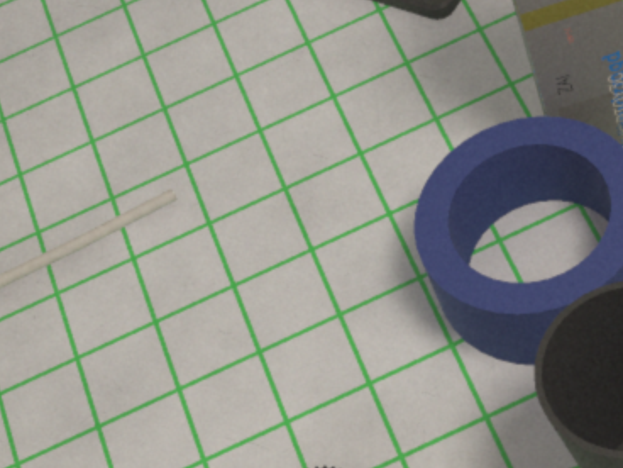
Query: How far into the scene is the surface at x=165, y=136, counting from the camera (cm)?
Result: Estimated at 92.3 cm.
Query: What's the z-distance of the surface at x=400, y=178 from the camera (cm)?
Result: Approximately 86.4 cm.
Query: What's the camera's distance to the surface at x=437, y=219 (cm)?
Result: Somewhere near 78.4 cm.
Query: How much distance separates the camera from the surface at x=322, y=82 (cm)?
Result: Roughly 91.3 cm from the viewpoint.
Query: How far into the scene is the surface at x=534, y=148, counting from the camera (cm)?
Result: 79.5 cm from the camera.
